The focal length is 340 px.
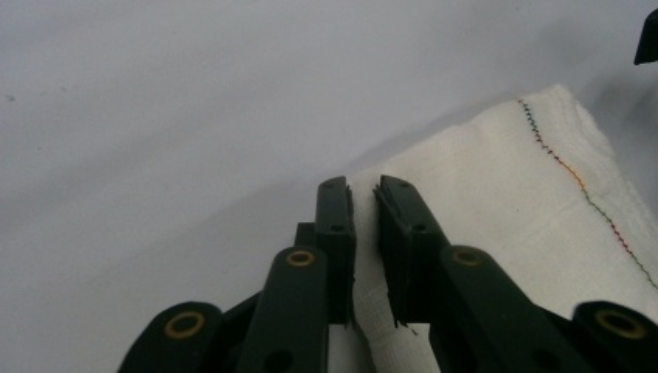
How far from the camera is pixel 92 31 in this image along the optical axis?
12.9cm

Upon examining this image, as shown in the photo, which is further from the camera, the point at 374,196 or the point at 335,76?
the point at 335,76

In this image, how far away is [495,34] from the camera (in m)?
0.187

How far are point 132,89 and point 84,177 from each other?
3.7 cm

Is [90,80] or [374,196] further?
[90,80]

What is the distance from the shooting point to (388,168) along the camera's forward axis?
10.9 centimetres

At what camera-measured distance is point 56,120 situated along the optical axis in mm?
111

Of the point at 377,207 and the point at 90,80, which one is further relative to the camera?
the point at 90,80

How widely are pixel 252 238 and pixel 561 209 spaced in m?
0.100

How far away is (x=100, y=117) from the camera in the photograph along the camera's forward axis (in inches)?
4.54

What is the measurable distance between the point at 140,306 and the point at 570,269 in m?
0.125

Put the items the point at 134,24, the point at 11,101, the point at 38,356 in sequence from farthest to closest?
the point at 134,24
the point at 11,101
the point at 38,356

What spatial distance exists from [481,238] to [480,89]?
95 millimetres

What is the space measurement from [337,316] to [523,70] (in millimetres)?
171

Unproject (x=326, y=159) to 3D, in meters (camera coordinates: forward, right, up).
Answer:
(0.128, -0.001, 0.010)

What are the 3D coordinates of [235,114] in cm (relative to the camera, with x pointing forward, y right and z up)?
(12.8, -3.6, 2.7)

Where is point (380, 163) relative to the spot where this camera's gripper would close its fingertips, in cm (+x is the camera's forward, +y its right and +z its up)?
(1.2, 1.0, 1.6)

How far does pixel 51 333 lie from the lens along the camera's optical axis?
0.087m

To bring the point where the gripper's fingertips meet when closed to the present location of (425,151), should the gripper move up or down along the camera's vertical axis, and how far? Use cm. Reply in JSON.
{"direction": "up", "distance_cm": 1.9}

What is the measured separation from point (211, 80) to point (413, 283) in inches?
4.25

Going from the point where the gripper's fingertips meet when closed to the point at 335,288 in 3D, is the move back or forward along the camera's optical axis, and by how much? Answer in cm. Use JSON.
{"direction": "back", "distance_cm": 3.9}

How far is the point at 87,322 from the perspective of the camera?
9.0 centimetres

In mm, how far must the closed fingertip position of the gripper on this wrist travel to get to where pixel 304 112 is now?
47

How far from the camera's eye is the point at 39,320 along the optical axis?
0.088 m

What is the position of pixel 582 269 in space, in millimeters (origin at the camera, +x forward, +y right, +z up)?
(100, 76, -25)

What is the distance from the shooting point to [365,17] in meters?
0.168

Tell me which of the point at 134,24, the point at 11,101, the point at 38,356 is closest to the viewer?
the point at 38,356
